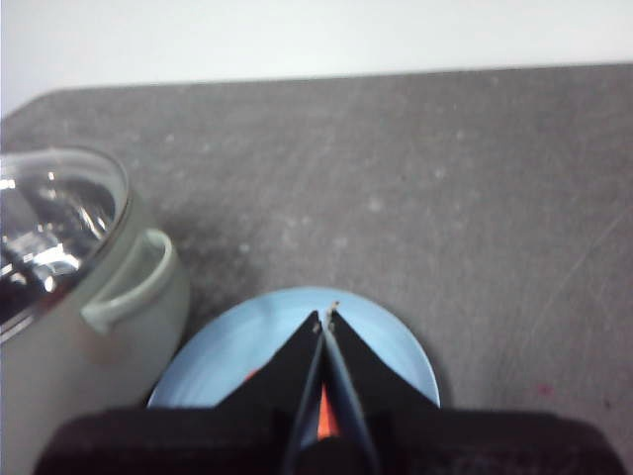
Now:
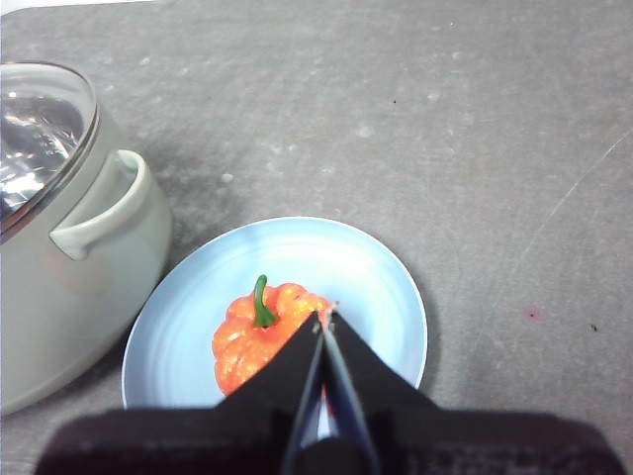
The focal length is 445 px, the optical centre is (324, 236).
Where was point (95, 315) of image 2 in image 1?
[115, 387]
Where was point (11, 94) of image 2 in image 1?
[49, 175]
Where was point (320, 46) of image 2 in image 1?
[333, 125]
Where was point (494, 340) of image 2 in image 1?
hidden
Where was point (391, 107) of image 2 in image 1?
[399, 183]
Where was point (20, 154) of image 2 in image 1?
[50, 226]
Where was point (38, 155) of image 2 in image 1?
[67, 228]
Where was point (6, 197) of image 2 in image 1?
[37, 269]
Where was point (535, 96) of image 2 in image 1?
[537, 173]
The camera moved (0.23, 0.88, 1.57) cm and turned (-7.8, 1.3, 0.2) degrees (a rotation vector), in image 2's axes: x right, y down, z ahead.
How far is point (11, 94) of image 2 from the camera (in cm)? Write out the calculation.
In image 1: (49, 175)
Lens distortion: small
Corrected for the turn = (49, 175) rotated by (7.8, -1.3, -0.2) degrees = (26, 111)
Disparity in y = 111 - 94 = 17 px
Pixels from centre = 111 - 236 = -125 px
Depth = (focal length × move down - pixels from centre × move ahead) / disparity = (445 × 0.88 - (-125) × 1.57) / 17 = (391.6 - (-196.25)) / 17 = 587.85 / 17 = 34.6 cm
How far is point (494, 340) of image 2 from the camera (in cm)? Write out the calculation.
In image 1: hidden, so can't triangulate
Depth ≈ 29.4 cm
